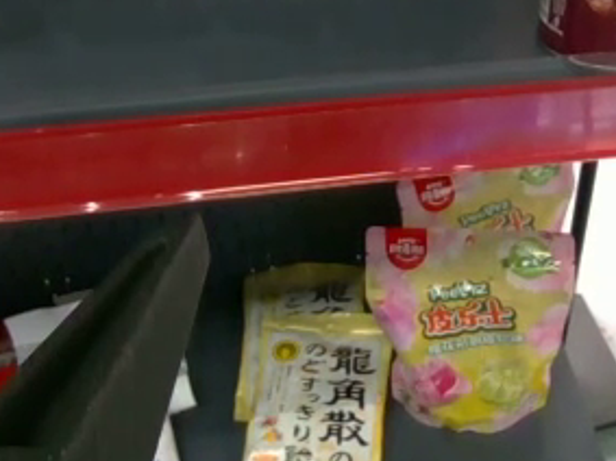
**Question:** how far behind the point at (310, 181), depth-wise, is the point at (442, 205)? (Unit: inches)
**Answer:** The depth offset of the point at (442, 205) relative to the point at (310, 181) is 9.0in.

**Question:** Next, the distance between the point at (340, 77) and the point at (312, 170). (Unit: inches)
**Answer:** A straight line from the point at (340, 77) to the point at (312, 170) would be 1.8in long.

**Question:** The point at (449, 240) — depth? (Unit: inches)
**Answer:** The distance from the camera to the point at (449, 240) is 23.3in.

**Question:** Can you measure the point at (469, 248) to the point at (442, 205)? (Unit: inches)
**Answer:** Going straight from the point at (469, 248) to the point at (442, 205) covers 1.7in.

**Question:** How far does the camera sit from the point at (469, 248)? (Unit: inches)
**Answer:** From where the picture was taken, the point at (469, 248) is about 23.2in away.

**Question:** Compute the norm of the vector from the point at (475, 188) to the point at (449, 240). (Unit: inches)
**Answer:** A straight line from the point at (475, 188) to the point at (449, 240) would be 2.0in long.

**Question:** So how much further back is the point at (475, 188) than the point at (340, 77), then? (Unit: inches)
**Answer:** The difference in camera distance, the point at (475, 188) minus the point at (340, 77), is 8.7in.

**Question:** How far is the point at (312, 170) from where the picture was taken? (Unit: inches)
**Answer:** The point at (312, 170) appears at a camera distance of 13.8in.

